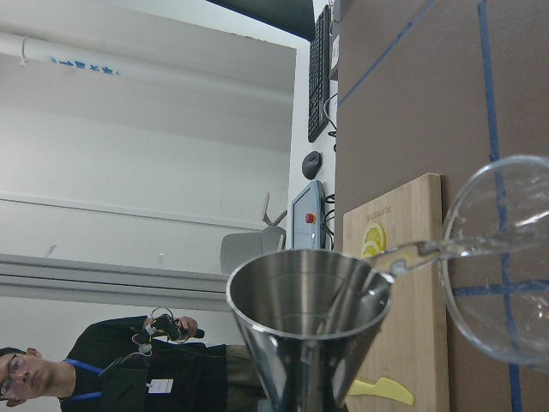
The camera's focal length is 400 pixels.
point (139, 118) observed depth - 106.0 in
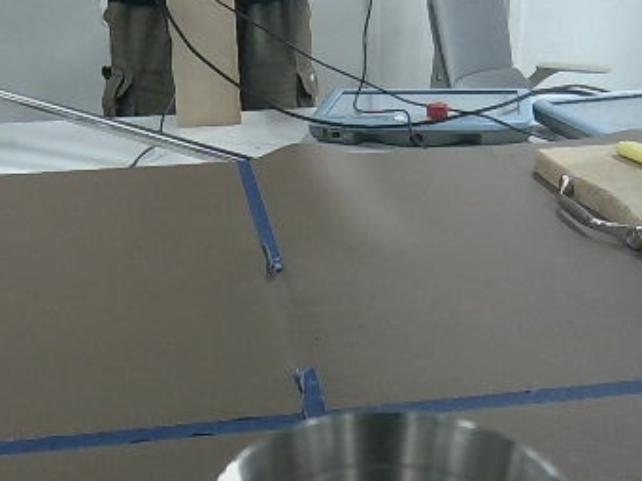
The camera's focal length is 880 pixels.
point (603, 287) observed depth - 18.4 in
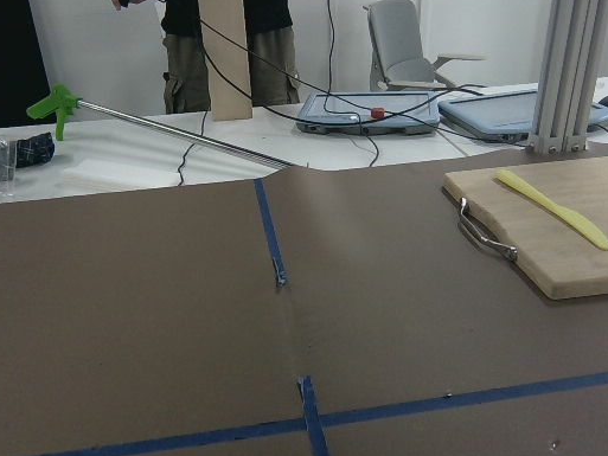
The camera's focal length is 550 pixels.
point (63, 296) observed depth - 19.0 in
